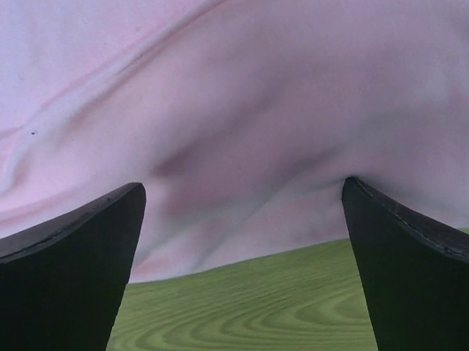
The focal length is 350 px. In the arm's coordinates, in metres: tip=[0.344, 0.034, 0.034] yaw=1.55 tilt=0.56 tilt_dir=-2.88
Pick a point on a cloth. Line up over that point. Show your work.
Cloth: pixel (232, 70)
Going straight down, the gripper lands at: (246, 181)
Gap right in the image ≈ -0.005 m
Gap up in the image ≈ 0.050 m
Image right, in the arm's axes = (cos(yaw), sin(yaw)) = (cos(1.55), sin(1.55)) = (0.021, 1.000)
Image up, in the arm's axes = (-sin(yaw), cos(yaw)) = (-1.000, 0.021)
Move = gap right × image right + gap up × image up = -0.005 × (0.021, 1.000) + 0.050 × (-1.000, 0.021) = (-0.050, -0.004) m
Target = tip + move = (0.344, 0.034) + (-0.050, -0.004) = (0.294, 0.030) m
Distance to move = √((-0.050)² + (-0.004)²) = 0.050 m
Lined up before moving (within 0.02 m)? 0.050 ≥ 0.02, so no
